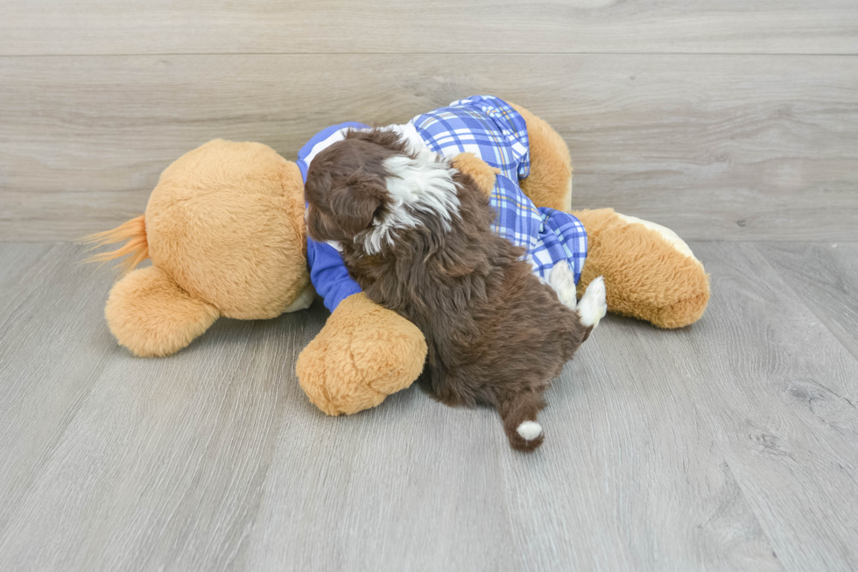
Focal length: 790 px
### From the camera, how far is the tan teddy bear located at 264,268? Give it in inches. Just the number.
23.3

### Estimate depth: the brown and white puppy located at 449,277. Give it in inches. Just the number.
20.7

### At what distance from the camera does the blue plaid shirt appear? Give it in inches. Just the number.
22.7

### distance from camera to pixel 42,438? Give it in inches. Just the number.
21.3

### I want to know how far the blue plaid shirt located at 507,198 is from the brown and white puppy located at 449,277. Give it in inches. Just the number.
3.5

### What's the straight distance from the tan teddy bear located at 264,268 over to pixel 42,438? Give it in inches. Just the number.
7.5

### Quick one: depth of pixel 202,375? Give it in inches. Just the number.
23.4

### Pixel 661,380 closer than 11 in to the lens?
no

